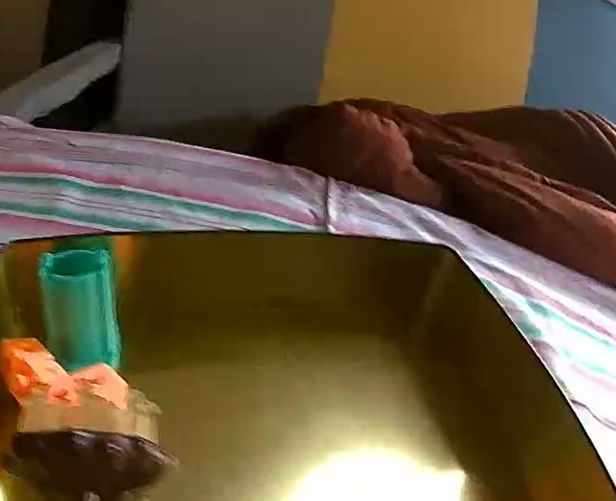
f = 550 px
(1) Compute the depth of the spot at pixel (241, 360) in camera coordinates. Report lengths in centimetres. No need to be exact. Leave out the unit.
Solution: 30
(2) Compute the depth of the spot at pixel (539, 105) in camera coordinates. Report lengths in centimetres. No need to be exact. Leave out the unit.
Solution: 100
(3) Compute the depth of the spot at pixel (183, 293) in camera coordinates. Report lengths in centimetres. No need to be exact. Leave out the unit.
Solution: 32
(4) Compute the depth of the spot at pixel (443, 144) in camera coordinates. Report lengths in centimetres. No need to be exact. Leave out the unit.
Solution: 58
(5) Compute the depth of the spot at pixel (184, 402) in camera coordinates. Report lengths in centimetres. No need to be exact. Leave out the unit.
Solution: 26
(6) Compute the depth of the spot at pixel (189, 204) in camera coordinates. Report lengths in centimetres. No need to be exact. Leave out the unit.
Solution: 43
